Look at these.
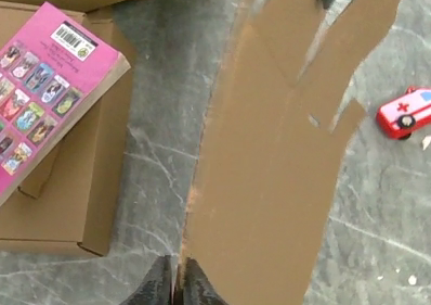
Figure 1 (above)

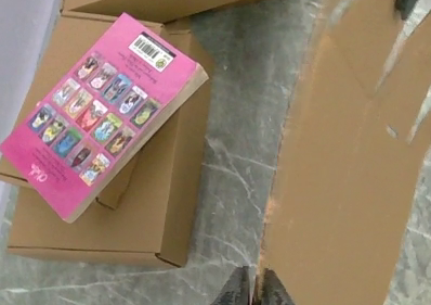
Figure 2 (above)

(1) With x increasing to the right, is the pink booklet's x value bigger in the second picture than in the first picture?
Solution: yes
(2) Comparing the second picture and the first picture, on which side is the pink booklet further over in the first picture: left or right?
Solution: left
